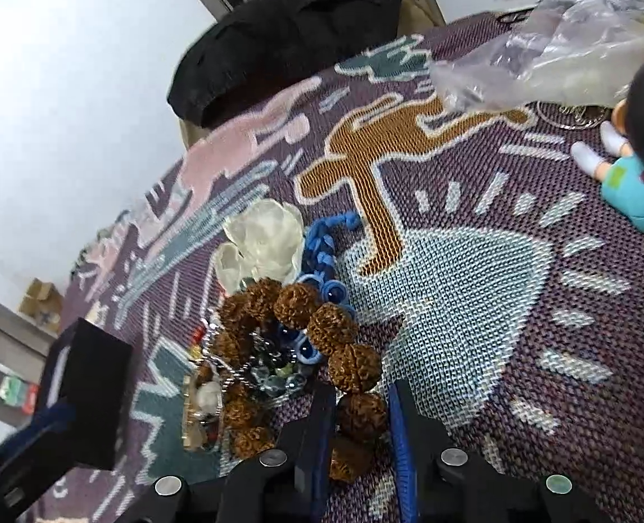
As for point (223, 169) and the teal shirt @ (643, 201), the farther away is point (223, 169).
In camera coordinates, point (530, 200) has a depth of 0.146 metres.
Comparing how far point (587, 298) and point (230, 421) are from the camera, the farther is point (230, 421).
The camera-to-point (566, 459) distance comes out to 0.078 metres.
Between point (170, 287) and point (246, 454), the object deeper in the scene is point (170, 287).
